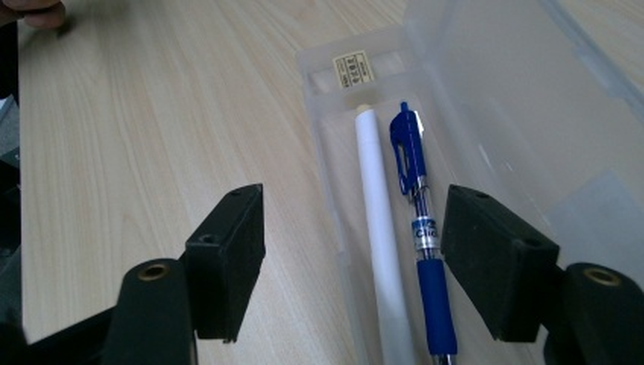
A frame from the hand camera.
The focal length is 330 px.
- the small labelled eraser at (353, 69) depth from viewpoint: 21.0 centimeters
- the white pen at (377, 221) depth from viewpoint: 16.2 centimeters
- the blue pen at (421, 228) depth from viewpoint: 15.5 centimeters
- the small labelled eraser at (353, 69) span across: 2.0 centimeters
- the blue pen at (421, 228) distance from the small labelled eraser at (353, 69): 11.2 centimeters
